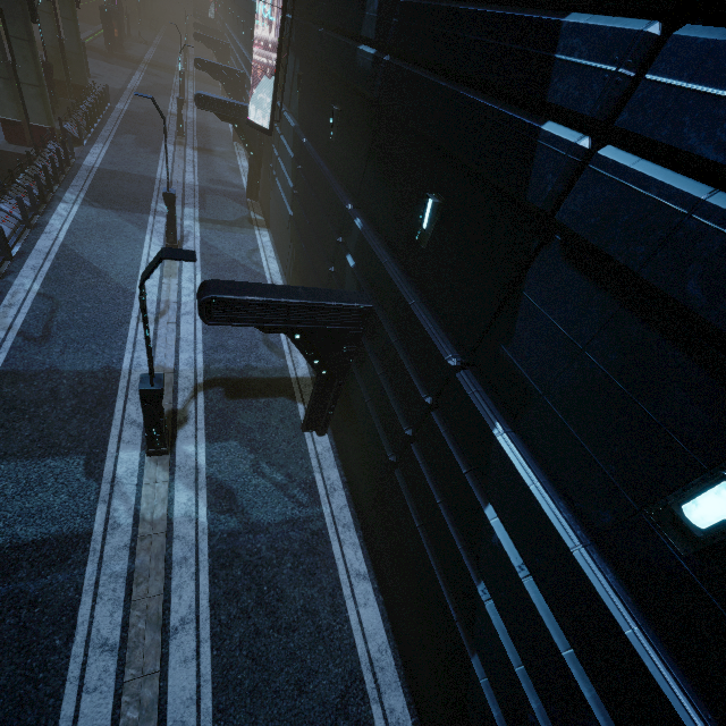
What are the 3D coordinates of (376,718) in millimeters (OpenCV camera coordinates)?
(248, 6754, 6895)

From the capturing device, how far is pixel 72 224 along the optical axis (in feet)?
51.1

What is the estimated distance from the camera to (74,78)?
1010 inches

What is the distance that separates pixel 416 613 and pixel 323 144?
43.4ft

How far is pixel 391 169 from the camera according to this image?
7.86 m

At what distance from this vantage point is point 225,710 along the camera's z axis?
21.0 feet

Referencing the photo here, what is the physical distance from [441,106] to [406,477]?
649 centimetres

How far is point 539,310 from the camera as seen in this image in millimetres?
4516

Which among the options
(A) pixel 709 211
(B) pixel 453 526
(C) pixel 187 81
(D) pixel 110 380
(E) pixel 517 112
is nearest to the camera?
(A) pixel 709 211

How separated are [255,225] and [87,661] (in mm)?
19279

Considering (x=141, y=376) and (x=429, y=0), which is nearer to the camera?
(x=429, y=0)

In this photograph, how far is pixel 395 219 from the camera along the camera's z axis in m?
7.74

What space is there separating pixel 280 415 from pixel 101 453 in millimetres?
4612

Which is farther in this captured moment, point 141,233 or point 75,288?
point 141,233

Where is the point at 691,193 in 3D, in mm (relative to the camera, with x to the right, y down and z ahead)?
(2673, -1381, 2955)

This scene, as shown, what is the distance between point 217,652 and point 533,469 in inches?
271

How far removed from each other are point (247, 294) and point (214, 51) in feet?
158

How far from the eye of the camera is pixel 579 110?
381cm

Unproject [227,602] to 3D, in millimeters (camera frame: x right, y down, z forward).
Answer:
(-2812, 4978, 7531)

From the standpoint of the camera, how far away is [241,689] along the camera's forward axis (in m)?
6.66

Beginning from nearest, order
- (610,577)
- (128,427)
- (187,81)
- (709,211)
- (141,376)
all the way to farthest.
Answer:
(709,211), (610,577), (141,376), (128,427), (187,81)

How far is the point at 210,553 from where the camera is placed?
8.10 meters

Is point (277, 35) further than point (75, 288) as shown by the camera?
Yes
